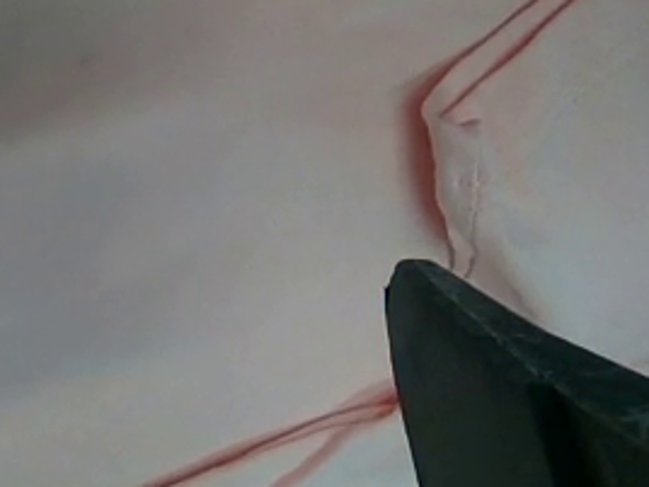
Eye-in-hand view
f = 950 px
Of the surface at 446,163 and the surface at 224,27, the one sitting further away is the surface at 446,163.
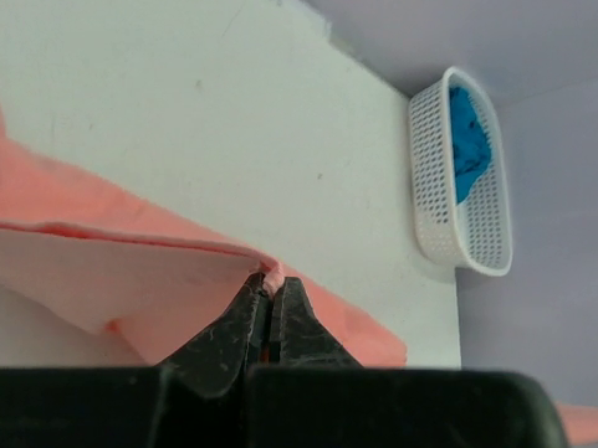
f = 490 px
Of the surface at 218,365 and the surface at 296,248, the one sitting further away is the surface at 296,248.
